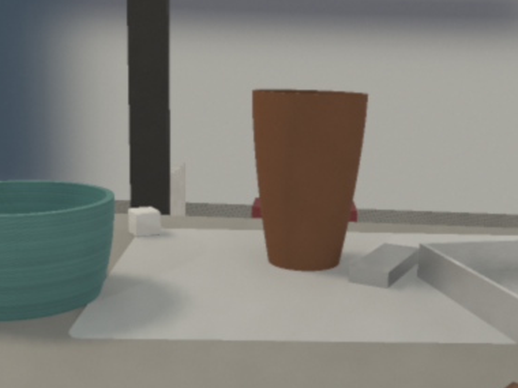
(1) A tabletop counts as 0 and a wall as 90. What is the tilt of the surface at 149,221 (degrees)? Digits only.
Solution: 90
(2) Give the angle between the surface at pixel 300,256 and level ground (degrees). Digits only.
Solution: 80
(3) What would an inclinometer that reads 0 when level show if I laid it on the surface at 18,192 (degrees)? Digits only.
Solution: 88
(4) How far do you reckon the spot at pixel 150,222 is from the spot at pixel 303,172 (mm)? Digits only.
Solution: 182
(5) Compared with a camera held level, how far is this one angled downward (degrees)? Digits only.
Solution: 10
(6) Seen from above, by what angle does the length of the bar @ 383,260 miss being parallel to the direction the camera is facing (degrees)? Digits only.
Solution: 28
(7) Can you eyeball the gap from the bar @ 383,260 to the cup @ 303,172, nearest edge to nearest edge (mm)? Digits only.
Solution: 21
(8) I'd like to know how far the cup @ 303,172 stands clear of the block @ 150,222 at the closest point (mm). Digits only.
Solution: 113
